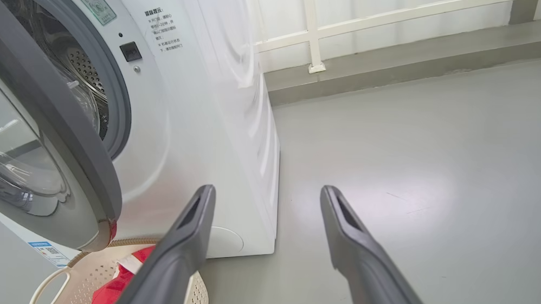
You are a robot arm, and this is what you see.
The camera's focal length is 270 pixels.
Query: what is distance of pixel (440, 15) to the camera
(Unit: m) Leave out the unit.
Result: 1.120
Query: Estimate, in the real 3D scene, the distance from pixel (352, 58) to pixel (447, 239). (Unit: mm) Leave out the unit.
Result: 882
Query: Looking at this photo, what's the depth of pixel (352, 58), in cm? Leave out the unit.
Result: 118.1
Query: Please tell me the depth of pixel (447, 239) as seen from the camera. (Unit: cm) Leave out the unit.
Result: 51.4
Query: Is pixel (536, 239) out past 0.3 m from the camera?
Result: yes
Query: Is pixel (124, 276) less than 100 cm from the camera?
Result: yes
